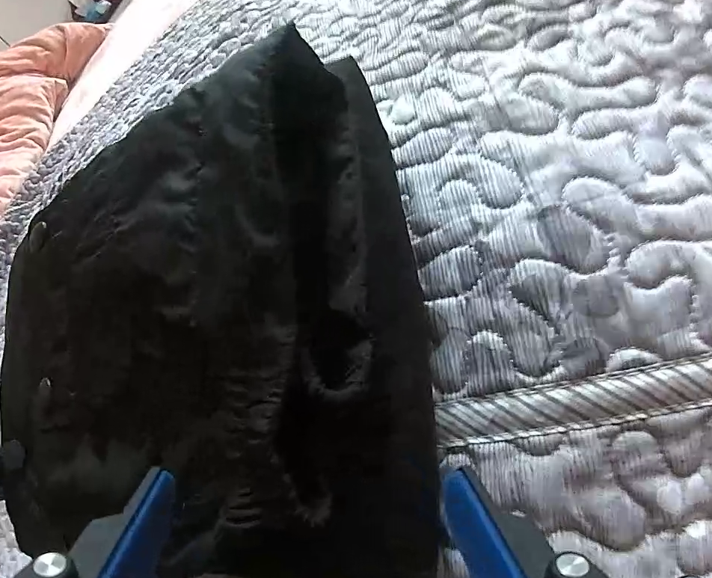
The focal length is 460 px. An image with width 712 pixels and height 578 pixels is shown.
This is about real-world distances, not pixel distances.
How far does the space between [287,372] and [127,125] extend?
49.5 cm

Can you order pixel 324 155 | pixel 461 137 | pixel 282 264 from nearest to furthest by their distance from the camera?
pixel 282 264 → pixel 324 155 → pixel 461 137

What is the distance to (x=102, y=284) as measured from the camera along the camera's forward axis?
16.0 centimetres

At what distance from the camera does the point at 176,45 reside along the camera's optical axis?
509 millimetres

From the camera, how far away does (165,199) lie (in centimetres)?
14.8

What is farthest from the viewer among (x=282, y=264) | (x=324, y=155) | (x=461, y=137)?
(x=461, y=137)

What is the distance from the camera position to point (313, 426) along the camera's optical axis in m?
0.137

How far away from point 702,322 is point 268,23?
397 mm

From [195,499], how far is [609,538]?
14.3 centimetres

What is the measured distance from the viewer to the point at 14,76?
944 mm

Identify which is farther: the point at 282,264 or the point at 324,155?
the point at 324,155

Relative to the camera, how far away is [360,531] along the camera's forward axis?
0.137 meters

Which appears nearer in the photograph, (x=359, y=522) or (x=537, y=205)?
(x=359, y=522)

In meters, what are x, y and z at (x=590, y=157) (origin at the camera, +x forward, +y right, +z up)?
(0.157, 0.091, 0.054)

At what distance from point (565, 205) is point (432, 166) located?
0.204 feet

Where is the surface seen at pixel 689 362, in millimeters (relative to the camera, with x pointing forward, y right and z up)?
(119, 108, -18)

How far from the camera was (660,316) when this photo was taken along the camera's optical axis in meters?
0.127

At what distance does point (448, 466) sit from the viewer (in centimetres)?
15.5

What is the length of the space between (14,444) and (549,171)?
0.316 meters

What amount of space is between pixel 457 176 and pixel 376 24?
0.148 meters

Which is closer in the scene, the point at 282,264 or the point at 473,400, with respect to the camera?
the point at 282,264

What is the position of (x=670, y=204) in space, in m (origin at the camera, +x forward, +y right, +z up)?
(0.135, 0.112, 0.035)

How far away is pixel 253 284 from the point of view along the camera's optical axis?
131mm
